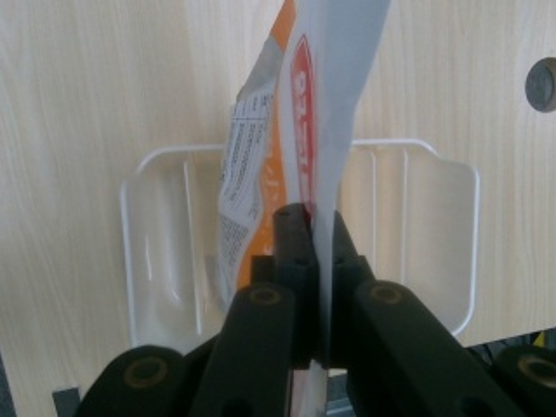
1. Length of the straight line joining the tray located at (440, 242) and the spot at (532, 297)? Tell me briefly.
0.175 m or so.
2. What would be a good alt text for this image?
A black robotic gripper holds an orange and white package above a pale plastic tray on a wood-grain surface.
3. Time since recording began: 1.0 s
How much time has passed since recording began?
1.0 s
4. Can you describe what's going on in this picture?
A black gripper is holding a white and orange package with some red on it, seen nearly edge-on. Beneath it is a pale plastic tray with raised ridges, resting on a light wood-grain surface.
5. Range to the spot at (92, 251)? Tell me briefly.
I'd say 0.309 m.
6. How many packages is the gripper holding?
One
